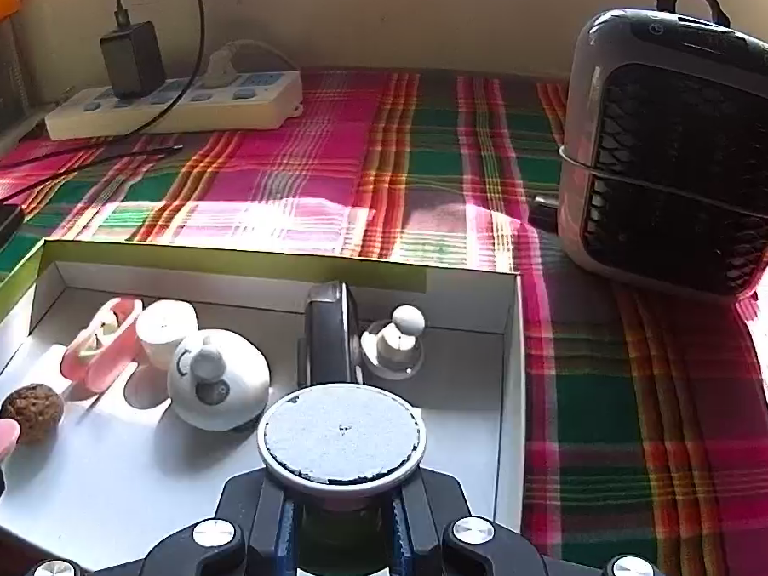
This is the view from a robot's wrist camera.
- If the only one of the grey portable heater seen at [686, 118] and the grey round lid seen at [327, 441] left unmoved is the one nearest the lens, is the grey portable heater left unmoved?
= no
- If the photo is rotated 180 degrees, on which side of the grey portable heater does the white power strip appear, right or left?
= right
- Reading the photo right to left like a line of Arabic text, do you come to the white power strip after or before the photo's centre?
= after
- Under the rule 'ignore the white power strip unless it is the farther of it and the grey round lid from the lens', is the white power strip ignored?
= no
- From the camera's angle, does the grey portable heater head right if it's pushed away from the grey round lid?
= yes
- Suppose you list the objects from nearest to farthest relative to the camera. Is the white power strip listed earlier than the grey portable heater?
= no
